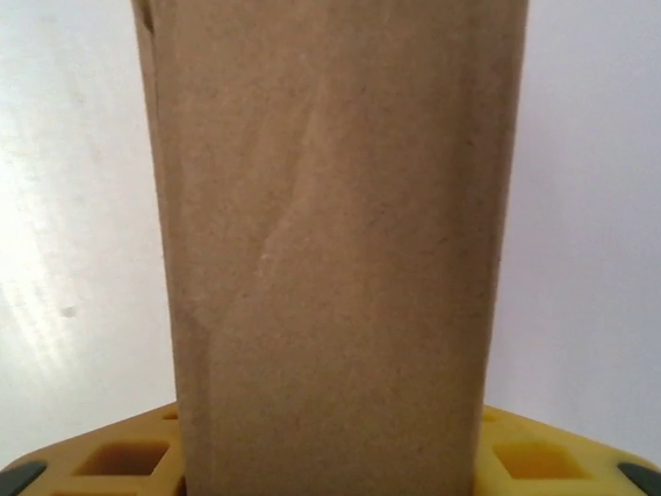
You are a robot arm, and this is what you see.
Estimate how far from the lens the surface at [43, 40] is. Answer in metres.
0.128 m

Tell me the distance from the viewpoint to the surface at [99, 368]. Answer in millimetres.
155 mm

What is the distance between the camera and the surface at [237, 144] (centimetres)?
5.1 cm

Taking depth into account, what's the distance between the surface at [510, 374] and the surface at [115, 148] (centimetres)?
16.9 cm

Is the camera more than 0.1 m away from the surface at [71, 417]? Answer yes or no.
yes

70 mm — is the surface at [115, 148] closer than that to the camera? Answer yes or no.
no

